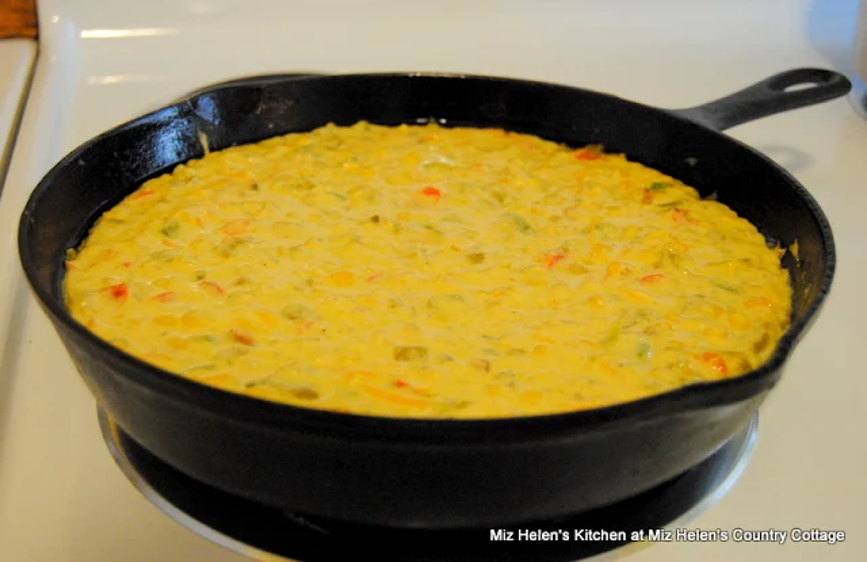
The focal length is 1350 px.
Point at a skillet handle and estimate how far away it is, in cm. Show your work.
Pixel: (770, 98)
Edges: (675, 114), (847, 79)
Apparent span = sqrt((847 - 675)^2 + (114 - 79)^2) = 176 px
Real span ≈ 9.0 cm
Distance from the camera = focal length * real span / apparent span = 1350 * 9.0 / 176 = 69.0 cm
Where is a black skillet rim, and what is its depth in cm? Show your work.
Pixel: (431, 424)
Edges: (38, 295), (797, 336)
Apparent span = sqrt((797 - 38)^2 + (336 - 295)^2) = 760 px
Real span ≈ 25.2 cm
Distance from the camera = focal length * real span / apparent span = 1350 * 25.2 / 760 = 44.8 cm
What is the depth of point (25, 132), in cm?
77.6
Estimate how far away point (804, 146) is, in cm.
83.9
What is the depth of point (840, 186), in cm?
79.0
